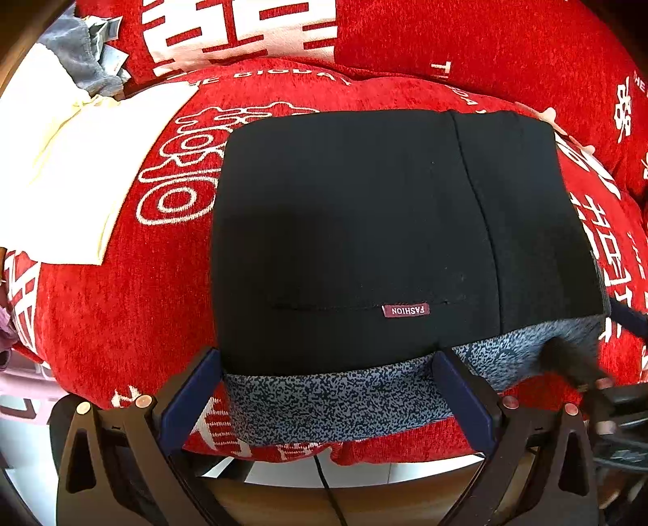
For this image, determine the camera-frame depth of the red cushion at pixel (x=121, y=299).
14.2 cm.

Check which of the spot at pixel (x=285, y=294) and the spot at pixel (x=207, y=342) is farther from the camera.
The spot at pixel (x=207, y=342).

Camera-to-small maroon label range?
10.4 cm.

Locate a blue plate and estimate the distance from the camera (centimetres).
Not in frame.

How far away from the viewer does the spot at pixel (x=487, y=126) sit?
12.4 cm.

